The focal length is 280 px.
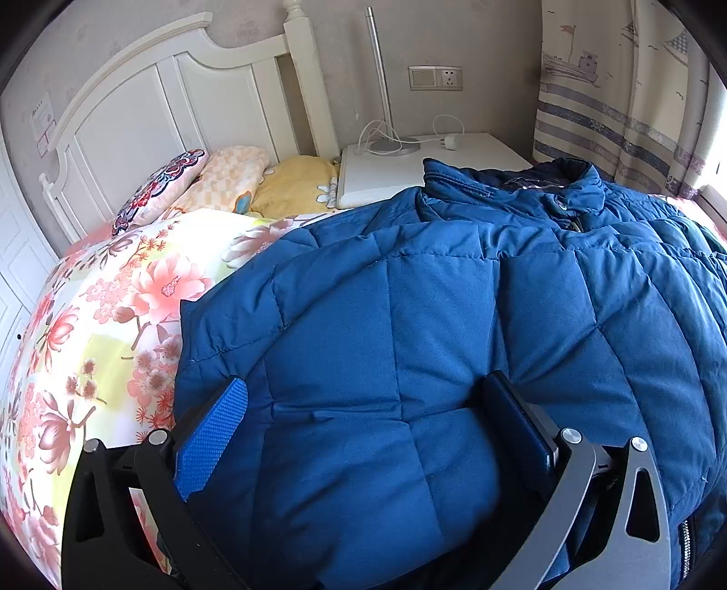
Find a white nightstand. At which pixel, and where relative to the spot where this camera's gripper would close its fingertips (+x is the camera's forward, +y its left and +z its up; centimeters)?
(409, 169), offset (47.8, -10.3, 34.4)

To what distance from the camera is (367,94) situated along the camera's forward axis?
2.181 feet

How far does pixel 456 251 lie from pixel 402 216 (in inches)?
3.46

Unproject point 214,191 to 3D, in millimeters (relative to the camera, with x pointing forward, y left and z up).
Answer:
(560, 355, 256)

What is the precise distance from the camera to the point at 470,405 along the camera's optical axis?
105mm

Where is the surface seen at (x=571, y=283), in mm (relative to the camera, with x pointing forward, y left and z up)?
(105, -96, 8)

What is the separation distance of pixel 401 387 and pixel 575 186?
0.745 feet

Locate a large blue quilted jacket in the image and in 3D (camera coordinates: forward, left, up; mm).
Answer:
[454,295], at (111, -36, 2)

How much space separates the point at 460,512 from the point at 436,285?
8.6cm

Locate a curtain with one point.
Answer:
(613, 113)

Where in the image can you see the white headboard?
(149, 105)

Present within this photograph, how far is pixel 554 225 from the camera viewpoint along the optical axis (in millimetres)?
165

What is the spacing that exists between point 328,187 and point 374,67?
0.415 m

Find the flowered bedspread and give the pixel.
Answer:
(91, 340)

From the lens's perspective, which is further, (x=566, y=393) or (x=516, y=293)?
(x=516, y=293)

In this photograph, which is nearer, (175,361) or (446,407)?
(446,407)

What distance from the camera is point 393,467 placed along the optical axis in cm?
8.4

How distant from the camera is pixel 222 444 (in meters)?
0.079

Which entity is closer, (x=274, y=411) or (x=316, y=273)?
(x=274, y=411)

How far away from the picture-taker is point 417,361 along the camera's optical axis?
104 mm

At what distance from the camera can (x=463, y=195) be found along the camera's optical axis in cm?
20.2

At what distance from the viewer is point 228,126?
2.184 ft
